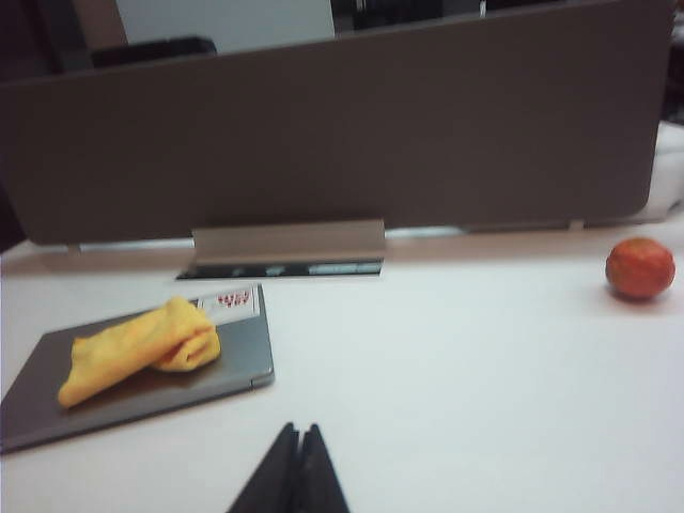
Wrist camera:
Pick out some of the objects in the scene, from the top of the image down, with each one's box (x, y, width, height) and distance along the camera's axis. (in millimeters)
1. gray laptop: [0, 0, 672, 244]; 726 mm
2. red apple: [606, 237, 69, 62]; 592 mm
3. gray laptop: [0, 285, 275, 168]; 559 mm
4. yellow cloth: [58, 297, 156, 110]; 593 mm
5. yellow cloth: [151, 328, 70, 44]; 578 mm

